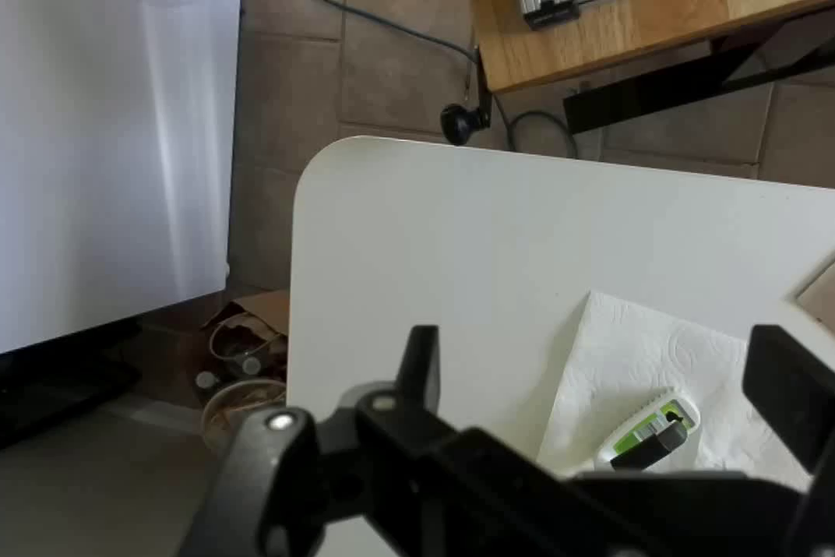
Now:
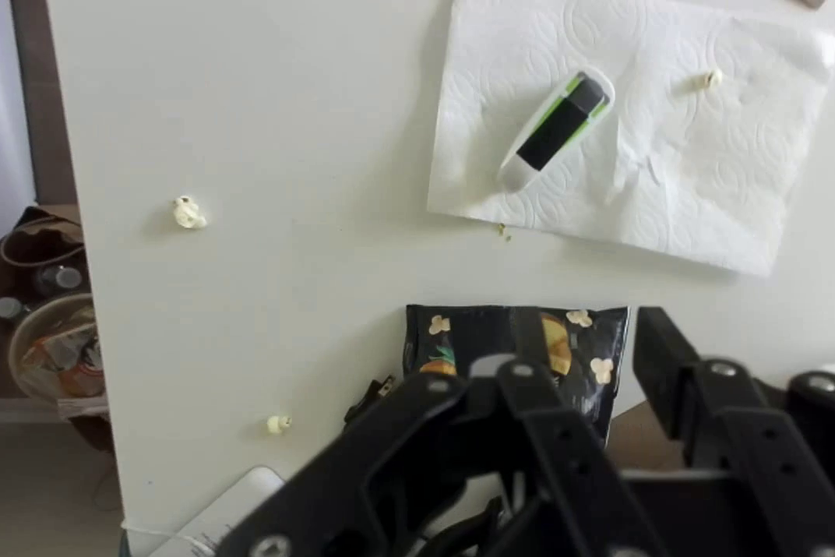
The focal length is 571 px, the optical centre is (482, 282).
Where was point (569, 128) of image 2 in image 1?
[655, 457]
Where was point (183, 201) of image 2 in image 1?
hidden
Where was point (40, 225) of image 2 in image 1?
[237, 320]
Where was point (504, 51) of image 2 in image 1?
[616, 359]
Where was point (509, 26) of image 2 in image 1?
[622, 342]
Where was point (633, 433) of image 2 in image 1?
out of view
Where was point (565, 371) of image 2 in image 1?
out of view
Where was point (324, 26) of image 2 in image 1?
[480, 314]
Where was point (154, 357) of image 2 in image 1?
hidden
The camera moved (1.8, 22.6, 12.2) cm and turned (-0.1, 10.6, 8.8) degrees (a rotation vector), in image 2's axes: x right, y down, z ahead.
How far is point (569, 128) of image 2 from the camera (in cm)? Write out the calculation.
In image 1: (655, 457)
Lens distortion: small
With the camera's turn undone = (655, 457) rotated by (0.1, -10.6, -8.8) degrees = (568, 429)
Disparity in y = 429 − 128 = 301 px
Pixels from centre = 429 − 282 = 147 px
Depth = (focal length × move down − pixels from centre × move ahead) / disparity = (571 × 22.6 − 147 × 12.2) / 301 = (12904.6 − 1793.4) / 301 = 11111.2 / 301 = 36.9 cm
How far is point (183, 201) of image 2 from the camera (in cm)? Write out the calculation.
In image 1: hidden, so can't triangulate
Depth ≈ 44.3 cm
